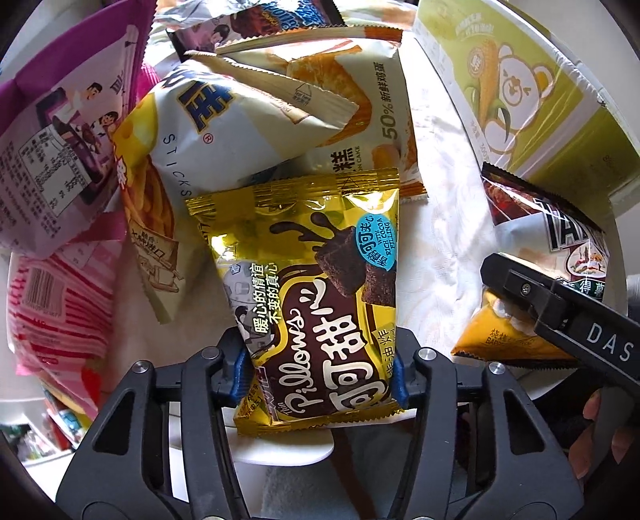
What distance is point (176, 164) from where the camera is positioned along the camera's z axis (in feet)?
0.242

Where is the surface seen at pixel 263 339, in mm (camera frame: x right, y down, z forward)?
(-18, 30, 75)

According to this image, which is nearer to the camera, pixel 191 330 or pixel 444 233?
pixel 191 330

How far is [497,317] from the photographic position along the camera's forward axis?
89mm

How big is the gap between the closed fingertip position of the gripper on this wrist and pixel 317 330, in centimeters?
5.7

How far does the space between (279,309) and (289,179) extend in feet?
0.143

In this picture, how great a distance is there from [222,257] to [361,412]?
0.077 m

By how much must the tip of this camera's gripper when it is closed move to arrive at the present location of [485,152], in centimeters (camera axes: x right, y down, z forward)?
(12.3, -10.4, 1.3)

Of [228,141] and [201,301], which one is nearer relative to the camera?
[228,141]

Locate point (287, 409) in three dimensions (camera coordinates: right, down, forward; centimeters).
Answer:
(-1.2, 5.9, 7.4)

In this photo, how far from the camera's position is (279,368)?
0.240ft

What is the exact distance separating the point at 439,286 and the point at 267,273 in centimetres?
8.1

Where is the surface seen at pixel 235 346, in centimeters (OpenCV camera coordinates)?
(-3.2, 3.8, 8.3)

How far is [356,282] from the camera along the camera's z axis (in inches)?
3.04

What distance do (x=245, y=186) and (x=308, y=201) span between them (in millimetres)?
23

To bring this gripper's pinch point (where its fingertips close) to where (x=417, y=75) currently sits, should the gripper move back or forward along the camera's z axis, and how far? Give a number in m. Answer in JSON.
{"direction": "forward", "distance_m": 0.033}

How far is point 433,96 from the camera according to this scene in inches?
6.13

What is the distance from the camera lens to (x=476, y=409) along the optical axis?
0.058 meters

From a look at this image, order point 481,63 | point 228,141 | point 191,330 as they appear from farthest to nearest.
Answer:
1. point 481,63
2. point 191,330
3. point 228,141

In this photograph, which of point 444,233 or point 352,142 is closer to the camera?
point 352,142

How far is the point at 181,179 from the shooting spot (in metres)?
0.077

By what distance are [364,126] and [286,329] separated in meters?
0.076

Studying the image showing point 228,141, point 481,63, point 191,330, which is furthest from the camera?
point 481,63

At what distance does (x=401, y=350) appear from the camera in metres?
0.081

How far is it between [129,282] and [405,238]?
5.68 inches

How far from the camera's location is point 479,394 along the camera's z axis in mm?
61

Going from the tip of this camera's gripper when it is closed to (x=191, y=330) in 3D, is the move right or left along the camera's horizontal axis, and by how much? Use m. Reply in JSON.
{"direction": "left", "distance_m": 0.058}
